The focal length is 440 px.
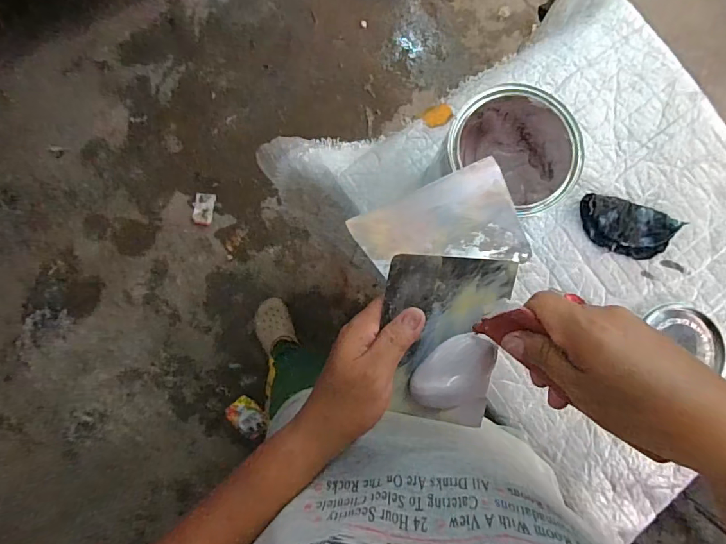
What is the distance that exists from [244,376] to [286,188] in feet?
2.715

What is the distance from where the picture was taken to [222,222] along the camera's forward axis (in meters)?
1.475

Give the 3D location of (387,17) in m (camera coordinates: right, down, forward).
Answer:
(0.087, -0.903, 1.552)

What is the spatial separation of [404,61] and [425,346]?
56.96 inches

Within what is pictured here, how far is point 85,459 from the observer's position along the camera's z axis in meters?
1.410

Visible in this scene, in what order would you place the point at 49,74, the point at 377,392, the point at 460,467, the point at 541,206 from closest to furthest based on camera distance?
the point at 377,392 → the point at 460,467 → the point at 541,206 → the point at 49,74

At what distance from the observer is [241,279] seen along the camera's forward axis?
1.479 metres

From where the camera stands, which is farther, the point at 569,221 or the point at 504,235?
the point at 569,221

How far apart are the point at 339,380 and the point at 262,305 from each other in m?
1.118

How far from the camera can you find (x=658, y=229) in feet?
2.325

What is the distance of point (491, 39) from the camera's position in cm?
154.0

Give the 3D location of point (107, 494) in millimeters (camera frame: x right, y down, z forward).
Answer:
(-818, 712, 1404)

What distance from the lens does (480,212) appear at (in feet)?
1.228

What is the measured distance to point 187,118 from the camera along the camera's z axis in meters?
1.506

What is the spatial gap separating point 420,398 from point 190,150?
1409 mm

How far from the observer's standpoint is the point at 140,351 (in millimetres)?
1448

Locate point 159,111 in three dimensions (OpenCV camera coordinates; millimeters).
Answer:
(-703, -556, 1516)

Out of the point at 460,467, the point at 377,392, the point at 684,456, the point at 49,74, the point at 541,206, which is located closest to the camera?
the point at 684,456

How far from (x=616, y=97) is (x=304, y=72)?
1.087 meters

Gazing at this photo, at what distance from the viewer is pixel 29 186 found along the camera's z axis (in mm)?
1489

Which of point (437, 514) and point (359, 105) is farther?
point (359, 105)

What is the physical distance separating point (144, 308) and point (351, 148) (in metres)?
1.024

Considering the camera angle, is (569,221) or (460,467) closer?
(460,467)
